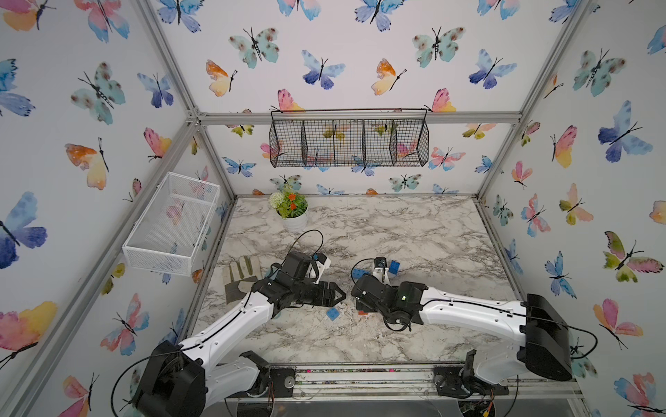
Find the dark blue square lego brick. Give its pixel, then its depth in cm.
(395, 266), 95.8 cm
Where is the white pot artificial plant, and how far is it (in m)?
(292, 209), 0.992 m
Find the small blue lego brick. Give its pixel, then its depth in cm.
(333, 312), 87.1 cm
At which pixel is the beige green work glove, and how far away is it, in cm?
(243, 274), 96.8 cm
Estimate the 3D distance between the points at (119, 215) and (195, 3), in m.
0.604
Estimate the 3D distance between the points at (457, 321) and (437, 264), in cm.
52.7
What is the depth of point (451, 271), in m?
0.988
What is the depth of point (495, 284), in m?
0.953
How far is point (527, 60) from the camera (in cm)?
83.1
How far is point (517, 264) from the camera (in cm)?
102.5
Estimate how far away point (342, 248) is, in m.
1.048
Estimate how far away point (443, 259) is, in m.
1.016
